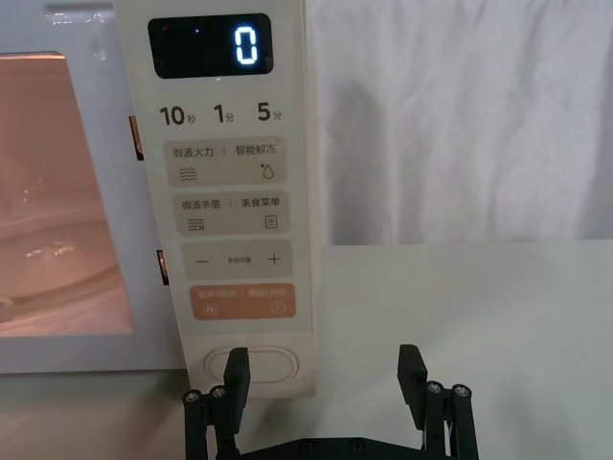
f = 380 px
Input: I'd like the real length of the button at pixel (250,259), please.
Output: 2.3 in.
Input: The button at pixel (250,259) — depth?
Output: 8.0 in.
